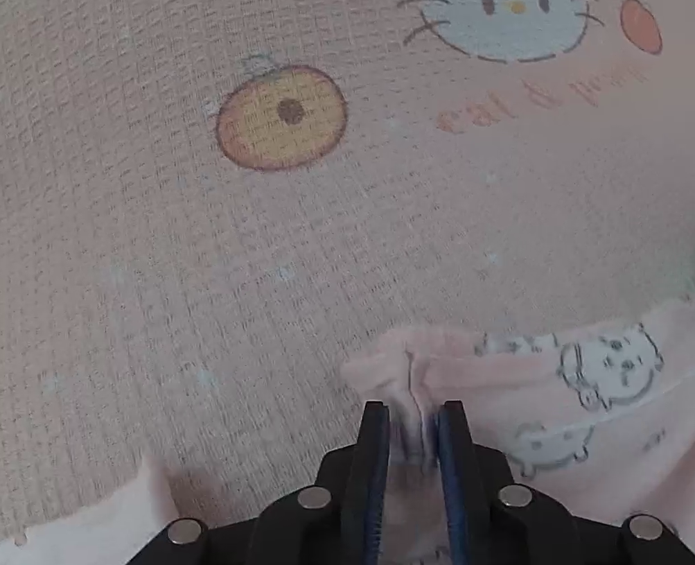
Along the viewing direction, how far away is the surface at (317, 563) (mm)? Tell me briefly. From where the picture was taken, the surface at (317, 563) is about 60 mm away.
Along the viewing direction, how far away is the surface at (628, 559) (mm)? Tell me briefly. From where the picture was taken, the surface at (628, 559) is about 50 mm away.
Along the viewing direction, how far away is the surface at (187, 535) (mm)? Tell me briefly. From where the picture was taken, the surface at (187, 535) is about 64 mm away.
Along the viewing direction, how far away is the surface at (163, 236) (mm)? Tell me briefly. From where the picture was taken, the surface at (163, 236) is about 151 mm away.
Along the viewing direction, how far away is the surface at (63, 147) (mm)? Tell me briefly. From where the picture was taken, the surface at (63, 147) is about 170 mm away.
